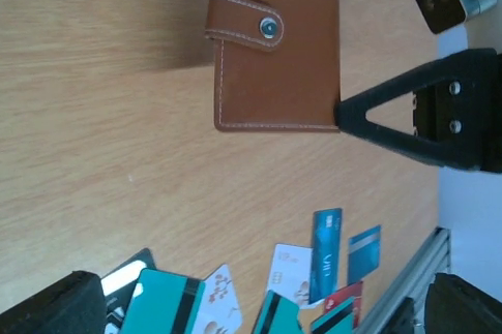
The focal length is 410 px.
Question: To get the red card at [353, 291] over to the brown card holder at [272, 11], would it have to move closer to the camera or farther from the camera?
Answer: Closer.

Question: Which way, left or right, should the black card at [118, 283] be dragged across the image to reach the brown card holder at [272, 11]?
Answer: Right.

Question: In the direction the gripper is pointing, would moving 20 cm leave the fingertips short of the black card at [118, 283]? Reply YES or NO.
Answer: NO.

